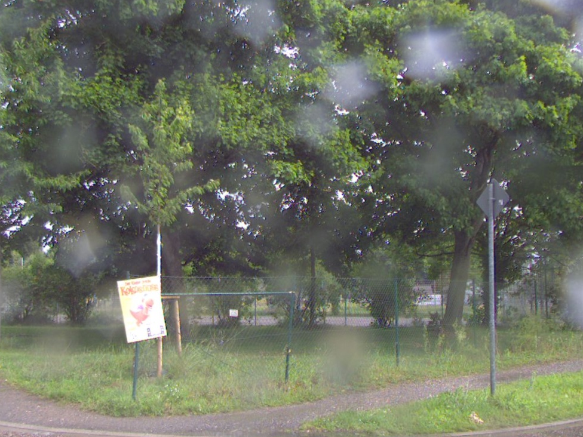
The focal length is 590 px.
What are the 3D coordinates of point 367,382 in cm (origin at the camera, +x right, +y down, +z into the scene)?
(122, 259, 976)

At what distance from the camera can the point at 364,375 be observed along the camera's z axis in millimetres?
10169

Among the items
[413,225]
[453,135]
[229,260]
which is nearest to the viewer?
[453,135]

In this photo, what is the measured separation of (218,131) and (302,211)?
14666mm

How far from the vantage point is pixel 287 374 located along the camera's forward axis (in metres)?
9.24

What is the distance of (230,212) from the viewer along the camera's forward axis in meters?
19.8

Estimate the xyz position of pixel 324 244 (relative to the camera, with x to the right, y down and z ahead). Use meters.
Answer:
(1.32, 1.06, 25.03)

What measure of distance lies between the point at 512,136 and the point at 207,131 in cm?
723

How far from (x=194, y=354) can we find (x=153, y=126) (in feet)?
13.6

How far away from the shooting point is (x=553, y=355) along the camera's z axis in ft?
48.1

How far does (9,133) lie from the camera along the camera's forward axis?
44.9 ft

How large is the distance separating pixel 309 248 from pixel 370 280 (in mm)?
6029

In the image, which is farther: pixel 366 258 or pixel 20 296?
pixel 20 296

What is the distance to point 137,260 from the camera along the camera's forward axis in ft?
65.4

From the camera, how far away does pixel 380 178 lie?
17089 millimetres

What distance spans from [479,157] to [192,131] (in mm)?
10665

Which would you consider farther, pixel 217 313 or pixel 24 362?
pixel 217 313

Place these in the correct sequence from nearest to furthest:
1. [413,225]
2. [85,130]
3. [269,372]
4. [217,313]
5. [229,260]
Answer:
[269,372]
[85,130]
[229,260]
[413,225]
[217,313]

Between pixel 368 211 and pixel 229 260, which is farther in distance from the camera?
pixel 368 211

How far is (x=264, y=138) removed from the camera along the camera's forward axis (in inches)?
541

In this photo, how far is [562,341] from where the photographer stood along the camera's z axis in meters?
16.8

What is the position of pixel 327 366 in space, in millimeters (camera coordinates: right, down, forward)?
(613, 2474, 10321)

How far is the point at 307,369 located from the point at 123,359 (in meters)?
3.73
